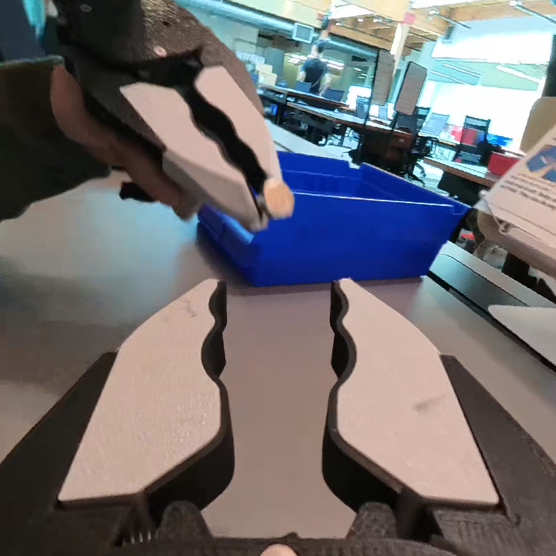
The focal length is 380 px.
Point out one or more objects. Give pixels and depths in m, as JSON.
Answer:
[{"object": "blue plastic bin", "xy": [339, 232], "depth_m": 0.392}, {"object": "flat white card", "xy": [548, 331], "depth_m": 0.435}]

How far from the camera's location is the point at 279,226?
0.35 m

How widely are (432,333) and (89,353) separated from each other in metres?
0.31

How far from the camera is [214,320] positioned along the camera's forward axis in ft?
0.34

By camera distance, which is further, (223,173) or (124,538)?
(223,173)

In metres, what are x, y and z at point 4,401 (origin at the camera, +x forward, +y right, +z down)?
(0.205, -0.152, 0.070)

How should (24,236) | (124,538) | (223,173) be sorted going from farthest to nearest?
(24,236), (223,173), (124,538)

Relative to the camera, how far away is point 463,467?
0.212ft

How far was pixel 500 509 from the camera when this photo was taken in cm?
5.8

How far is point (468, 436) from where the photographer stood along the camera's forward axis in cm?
7.0

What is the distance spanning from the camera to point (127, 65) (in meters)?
0.20

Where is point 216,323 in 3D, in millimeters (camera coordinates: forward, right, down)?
(103, -17, 13)

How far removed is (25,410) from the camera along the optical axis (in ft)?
0.67

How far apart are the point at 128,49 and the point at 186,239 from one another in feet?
0.88

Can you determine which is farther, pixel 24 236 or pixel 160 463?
pixel 24 236

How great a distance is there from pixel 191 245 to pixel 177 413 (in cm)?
38.8

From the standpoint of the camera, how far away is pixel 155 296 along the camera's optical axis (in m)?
0.33

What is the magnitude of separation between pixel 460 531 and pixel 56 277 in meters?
0.35
